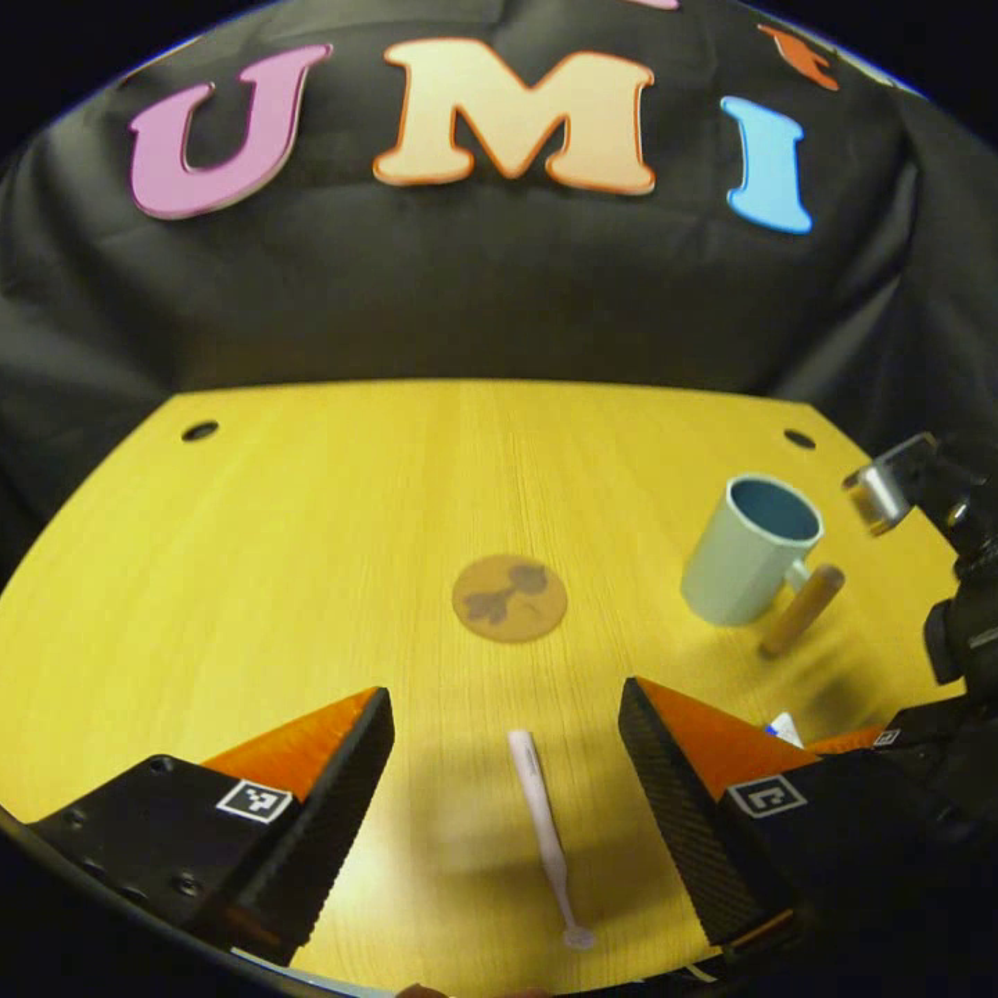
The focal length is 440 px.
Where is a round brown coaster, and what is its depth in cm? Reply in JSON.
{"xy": [510, 599], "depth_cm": 32.1}
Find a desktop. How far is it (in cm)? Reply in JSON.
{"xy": [283, 555], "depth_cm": 34.4}
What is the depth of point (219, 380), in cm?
56.0
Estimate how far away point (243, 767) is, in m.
0.075
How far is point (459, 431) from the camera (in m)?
0.508
